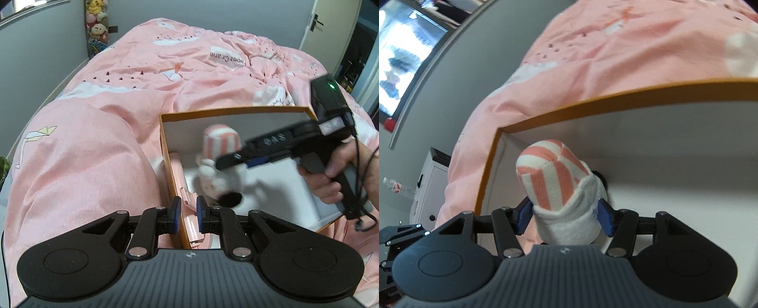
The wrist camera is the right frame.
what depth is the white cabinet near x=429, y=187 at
57.5 centimetres.
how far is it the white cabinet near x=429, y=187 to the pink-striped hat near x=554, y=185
73.1 centimetres.
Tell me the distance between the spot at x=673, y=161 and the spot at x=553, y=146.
12.7 centimetres.
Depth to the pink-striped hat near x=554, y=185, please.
11.7 centimetres.
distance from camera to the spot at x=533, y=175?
11.5 centimetres.
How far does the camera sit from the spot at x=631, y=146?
15.9 centimetres.
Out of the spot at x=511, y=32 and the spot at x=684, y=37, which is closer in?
The spot at x=684, y=37.
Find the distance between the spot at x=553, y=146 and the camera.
12.8 centimetres.
